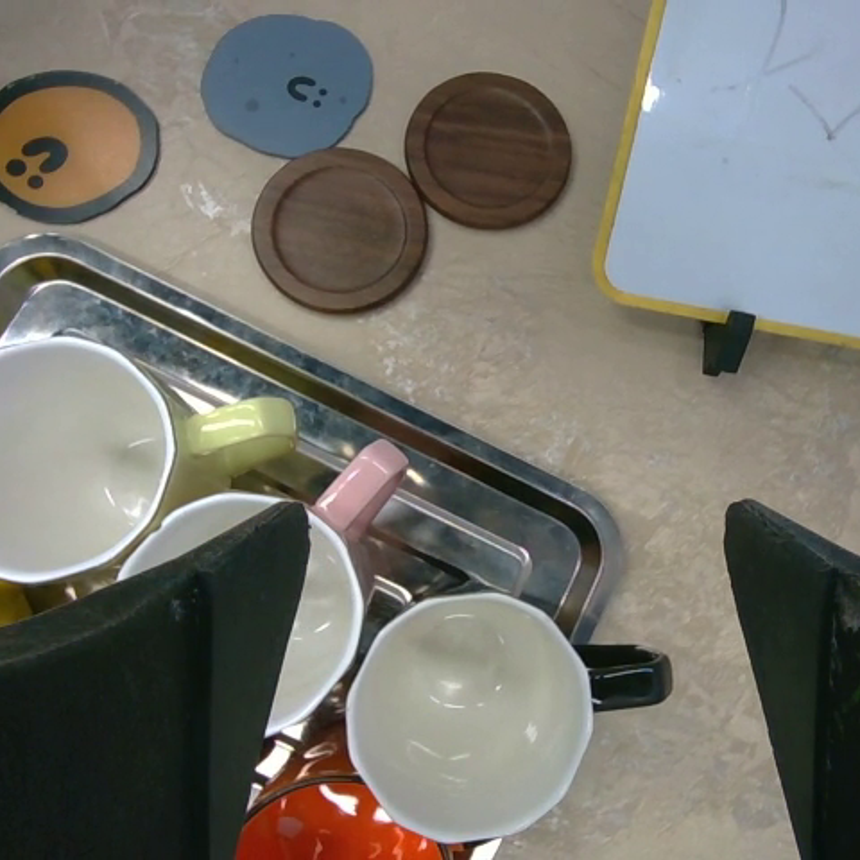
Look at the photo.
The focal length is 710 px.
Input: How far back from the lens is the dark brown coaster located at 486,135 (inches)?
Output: Close to 15.0 inches.
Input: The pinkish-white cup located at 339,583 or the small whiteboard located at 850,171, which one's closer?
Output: Should be the pinkish-white cup.
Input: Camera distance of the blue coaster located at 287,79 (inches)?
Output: Maybe 14.8 inches.
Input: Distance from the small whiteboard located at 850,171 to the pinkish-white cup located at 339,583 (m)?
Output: Roughly 0.293 meters.
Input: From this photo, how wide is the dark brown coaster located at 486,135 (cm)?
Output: 9.0 centimeters or so.
